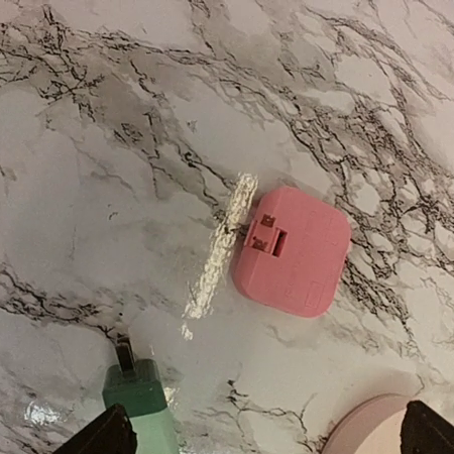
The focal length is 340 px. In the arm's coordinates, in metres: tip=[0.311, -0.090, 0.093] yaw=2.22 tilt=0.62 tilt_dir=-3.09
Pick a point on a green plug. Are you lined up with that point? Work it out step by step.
Green plug: pixel (132, 382)
Spot straight below the gripper: (206, 358)
Offset right in the image ≈ -0.040 m
Offset up in the image ≈ 0.000 m
Image right, in the arm's axes = (cos(yaw), sin(yaw)) = (cos(2.22), sin(2.22)) = (-0.605, 0.797)
Image up, in the arm's axes = (-sin(yaw), cos(yaw)) = (-0.797, -0.605)
Move = offset right × image right + offset up × image up = -0.040 × (-0.605, 0.797) + 0.000 × (-0.797, -0.605) = (0.024, -0.032) m
Goal = tip + move = (0.311, -0.090) + (0.024, -0.032) = (0.335, -0.122) m
Length of the move = √(0.024² + (-0.032)²) = 0.040 m
Lined up (within 0.02 m)? 0.040 ≥ 0.02, so no
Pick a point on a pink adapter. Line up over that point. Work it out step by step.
Pink adapter: pixel (294, 252)
Spot straight below the gripper: (206, 358)
Offset right in the image ≈ 0.046 m
Offset up in the image ≈ 0.057 m
Image right, in the arm's axes = (cos(yaw), sin(yaw)) = (cos(2.22), sin(2.22)) = (-0.605, 0.797)
Image up, in the arm's axes = (-sin(yaw), cos(yaw)) = (-0.797, -0.605)
Move = offset right × image right + offset up × image up = 0.046 × (-0.605, 0.797) + 0.057 × (-0.797, -0.605) = (-0.073, 0.002) m
Goal = tip + move = (0.311, -0.090) + (-0.073, 0.002) = (0.238, -0.088) m
Length of the move = √((-0.073)² + 0.002²) = 0.073 m
Lined up already (within 0.02 m)? 0.073 ≥ 0.02, so no
